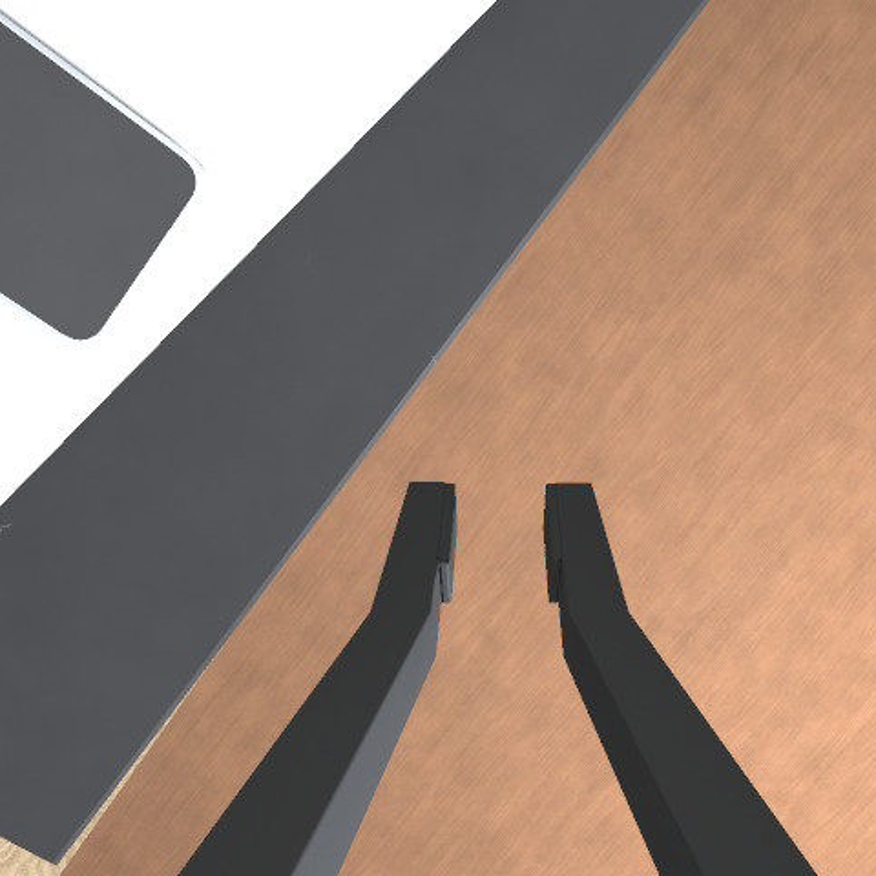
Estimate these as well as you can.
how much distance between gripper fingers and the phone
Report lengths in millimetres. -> Around 190 mm to the phone.
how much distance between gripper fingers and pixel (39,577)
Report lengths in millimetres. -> Around 206 mm to pixel (39,577).
